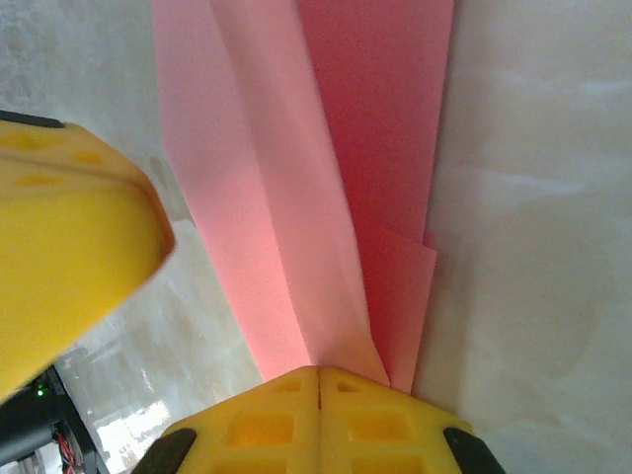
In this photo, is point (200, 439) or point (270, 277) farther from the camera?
point (270, 277)

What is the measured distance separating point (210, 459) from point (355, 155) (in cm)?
5.6

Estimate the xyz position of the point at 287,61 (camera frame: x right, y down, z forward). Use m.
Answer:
(-0.006, -0.037, 0.079)

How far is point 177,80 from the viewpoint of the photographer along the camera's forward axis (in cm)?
11.1

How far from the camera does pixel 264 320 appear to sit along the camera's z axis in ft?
0.347

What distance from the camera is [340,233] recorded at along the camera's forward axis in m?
0.079

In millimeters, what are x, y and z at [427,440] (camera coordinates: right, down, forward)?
(17, 31, 60)

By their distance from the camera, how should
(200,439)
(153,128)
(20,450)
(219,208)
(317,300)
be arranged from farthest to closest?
(20,450) > (153,128) > (219,208) > (317,300) > (200,439)

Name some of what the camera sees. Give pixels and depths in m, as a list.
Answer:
- pink paper (326, 148): 0.077 m

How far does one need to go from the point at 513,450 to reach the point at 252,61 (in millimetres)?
92

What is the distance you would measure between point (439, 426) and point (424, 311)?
0.063 feet

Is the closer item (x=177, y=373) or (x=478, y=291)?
(x=478, y=291)

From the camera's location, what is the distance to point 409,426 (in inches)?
2.59

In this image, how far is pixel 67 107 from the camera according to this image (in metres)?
0.197

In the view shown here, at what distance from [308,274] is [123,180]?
4.4 centimetres

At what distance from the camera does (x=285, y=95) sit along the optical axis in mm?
82

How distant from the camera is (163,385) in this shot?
17.9cm

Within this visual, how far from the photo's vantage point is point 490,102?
55 mm
